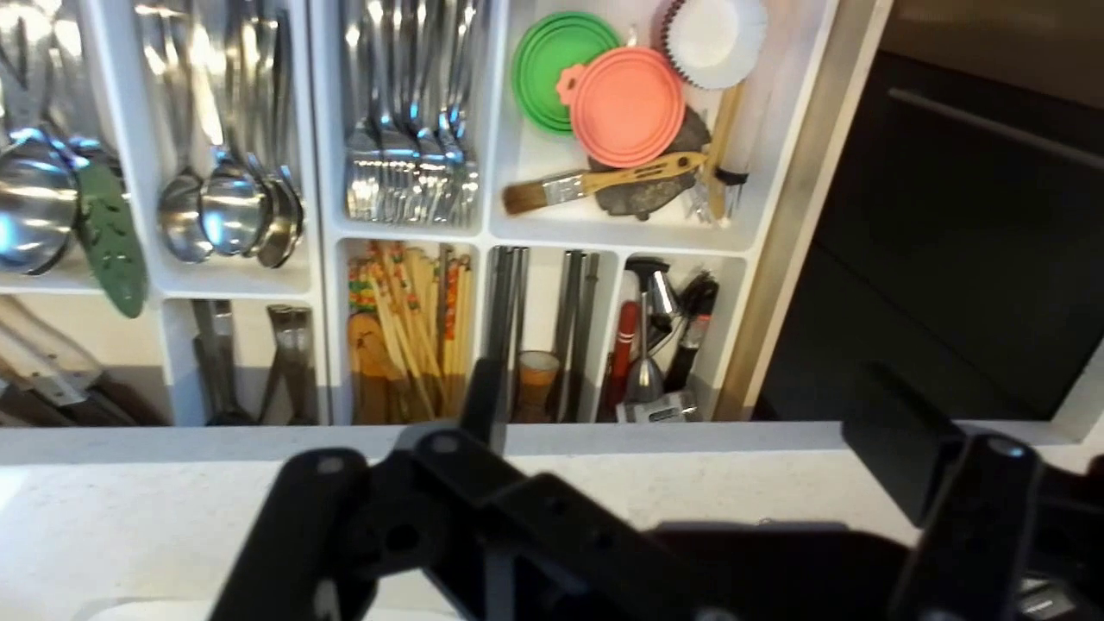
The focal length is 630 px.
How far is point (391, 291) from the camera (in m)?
0.554
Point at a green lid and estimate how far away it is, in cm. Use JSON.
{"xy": [569, 37], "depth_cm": 48.4}
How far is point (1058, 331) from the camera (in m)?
0.619
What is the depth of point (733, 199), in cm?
55.7
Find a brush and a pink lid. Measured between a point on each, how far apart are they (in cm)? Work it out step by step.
Brush: pixel (561, 188), depth ~ 53.1 cm
Pink lid: pixel (623, 96), depth ~ 49.8 cm
Difference across the image ~ 8.2 cm
Depth difference = 53.1 - 49.8 = 3.3 cm
Distance = sqrt(difference across the image**2 + depth difference**2) = sqrt(8.2**2 + 3.3**2) = 8.8 cm
